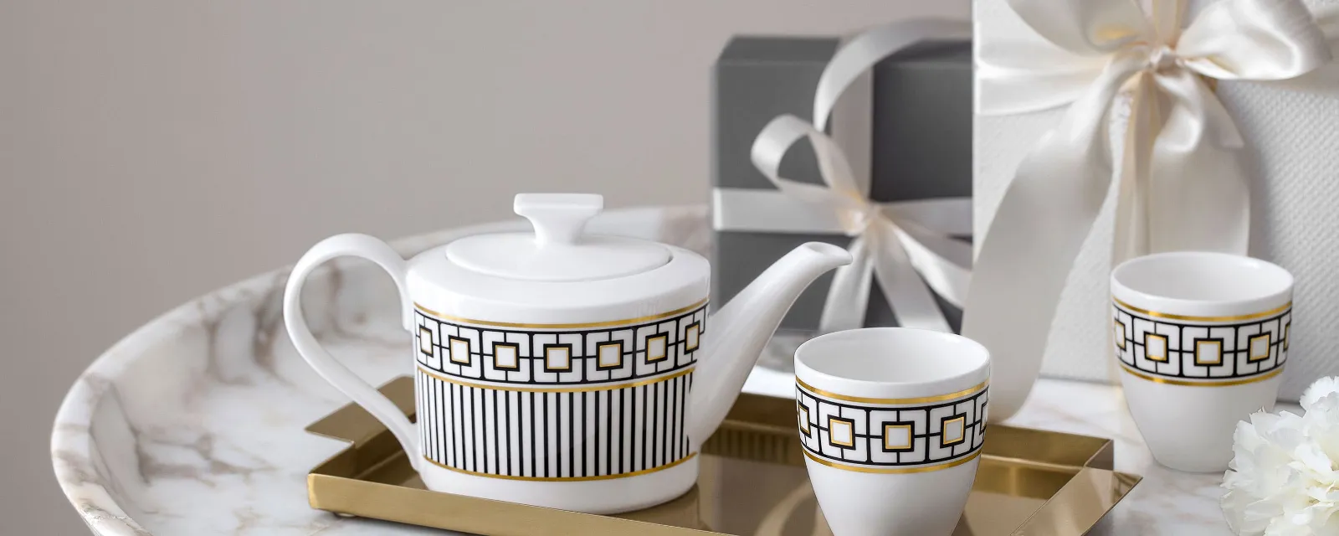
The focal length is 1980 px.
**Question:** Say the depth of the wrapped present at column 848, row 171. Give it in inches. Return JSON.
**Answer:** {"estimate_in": 43.0}

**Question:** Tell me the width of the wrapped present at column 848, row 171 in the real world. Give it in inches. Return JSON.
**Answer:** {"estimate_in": 5.7}

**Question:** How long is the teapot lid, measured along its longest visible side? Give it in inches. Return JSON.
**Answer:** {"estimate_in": 3.7}

